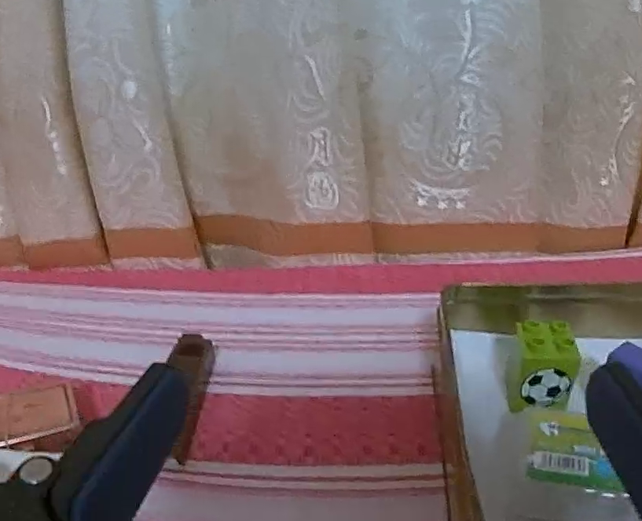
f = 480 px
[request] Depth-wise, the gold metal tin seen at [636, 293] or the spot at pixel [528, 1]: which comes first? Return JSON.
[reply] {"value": "gold metal tin seen at [636, 293]"}
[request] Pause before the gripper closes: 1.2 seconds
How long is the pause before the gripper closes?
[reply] 1.2 seconds
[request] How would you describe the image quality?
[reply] The picture is a little soft and grainy, but the main objects are still easy to make out.
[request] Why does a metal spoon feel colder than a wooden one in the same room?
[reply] Metal conducts heat away from your hand faster than wood does.
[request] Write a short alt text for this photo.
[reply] A gripper reaches over a striped pink and white cloth, with a gold-edged tray to the right and a patterned curtain behind.
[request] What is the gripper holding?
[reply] Nothing that can be seen
